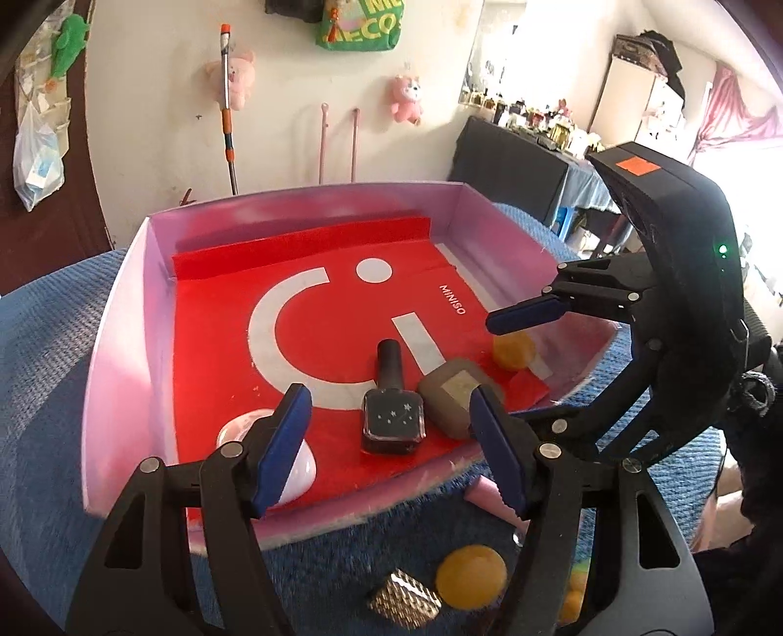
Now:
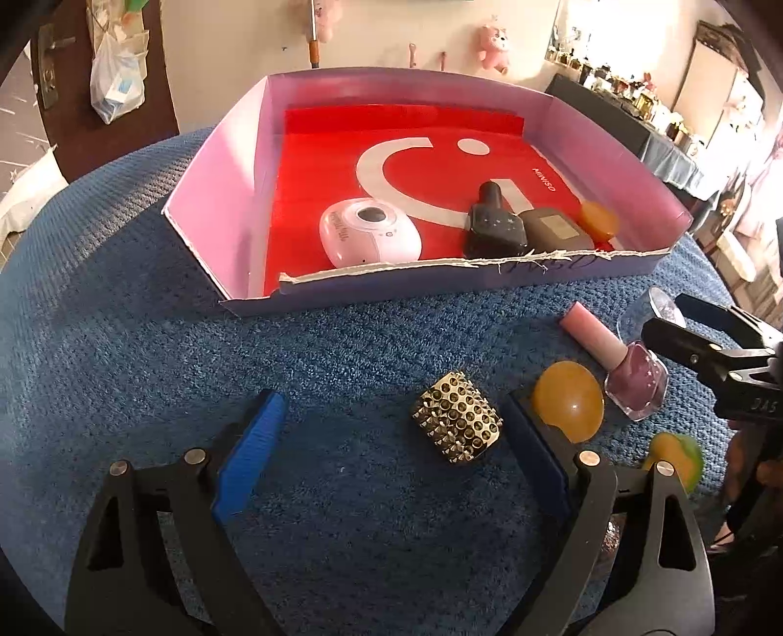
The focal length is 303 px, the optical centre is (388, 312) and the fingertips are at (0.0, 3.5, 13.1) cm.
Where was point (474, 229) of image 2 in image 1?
[367, 431]
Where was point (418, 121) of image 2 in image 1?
[314, 246]
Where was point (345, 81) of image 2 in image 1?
[234, 211]
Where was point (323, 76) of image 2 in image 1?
[211, 207]
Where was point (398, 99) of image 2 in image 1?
[292, 224]
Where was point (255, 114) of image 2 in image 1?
[137, 288]
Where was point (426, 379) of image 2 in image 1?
[342, 578]
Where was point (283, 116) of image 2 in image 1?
[171, 262]
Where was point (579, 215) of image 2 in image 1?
[489, 351]
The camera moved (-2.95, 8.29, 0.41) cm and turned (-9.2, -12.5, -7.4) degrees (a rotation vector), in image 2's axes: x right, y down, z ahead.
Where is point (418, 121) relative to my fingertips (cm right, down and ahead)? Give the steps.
In image 1: (314, 246)
Lens distortion: too large to triangulate
Estimated depth ≈ 25.7 cm
Right of the camera ≈ 2.9 cm
Down from the camera ≈ -19.1 cm
Offset = (right, down, depth) − fingertips = (2.9, -19.1, 25.7) − (0.0, 3.5, 13.1) = (2.9, -22.6, 12.6) cm
Is that point where the fingertips would close? no
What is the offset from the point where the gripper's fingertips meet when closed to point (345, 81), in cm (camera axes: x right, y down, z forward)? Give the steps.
In image 1: (234, 211)
Lens distortion: too large to triangulate
Estimated depth ≈ 21.8 cm
Right of the camera ≈ -4.0 cm
Down from the camera ≈ -21.4 cm
Offset = (right, down, depth) − fingertips = (-4.0, -21.4, 21.8) − (0.0, 3.5, 13.1) = (-4.0, -24.9, 8.7) cm
Is that point where the fingertips would close? no
